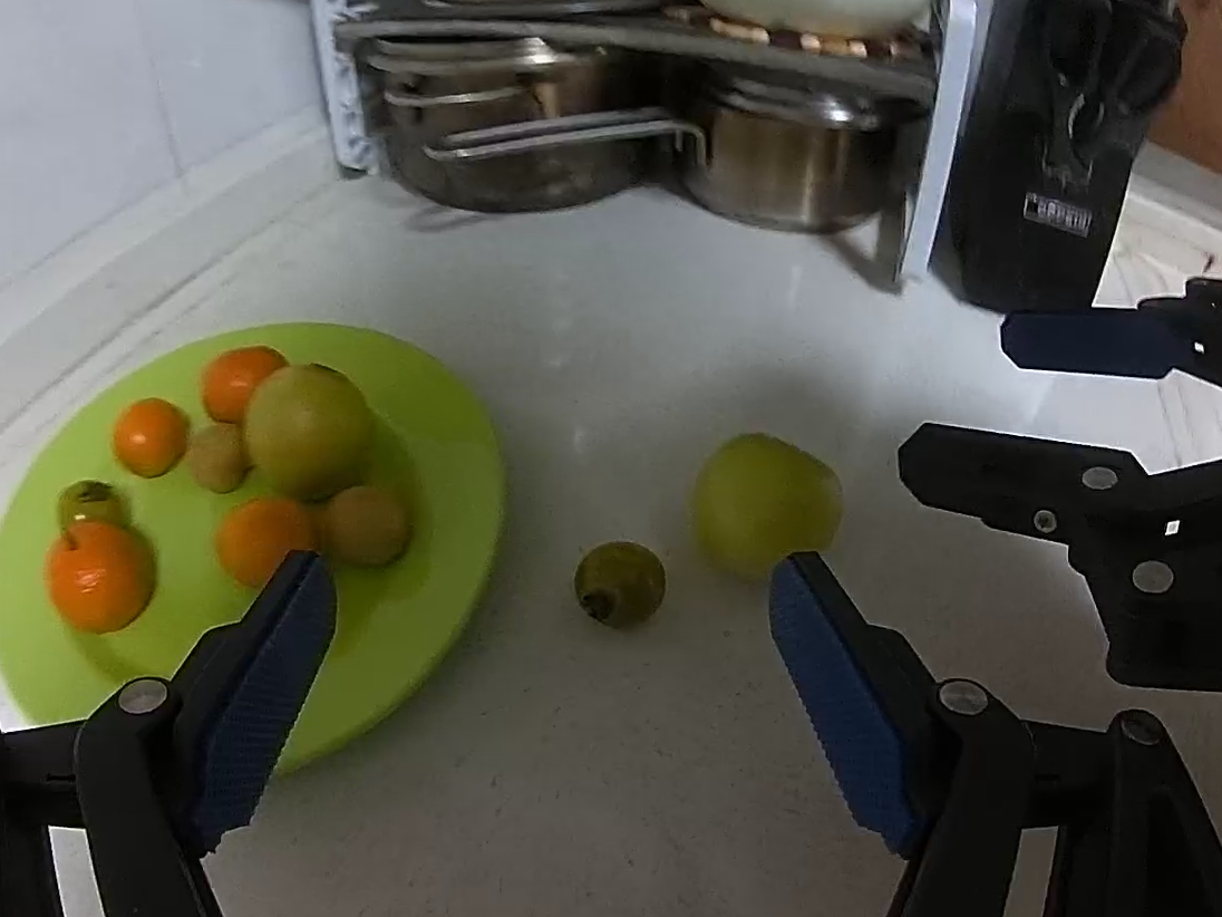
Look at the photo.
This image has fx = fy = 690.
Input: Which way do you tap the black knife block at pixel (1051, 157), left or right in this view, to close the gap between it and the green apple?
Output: left
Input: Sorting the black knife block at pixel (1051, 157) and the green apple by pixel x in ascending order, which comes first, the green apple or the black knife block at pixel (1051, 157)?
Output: the green apple
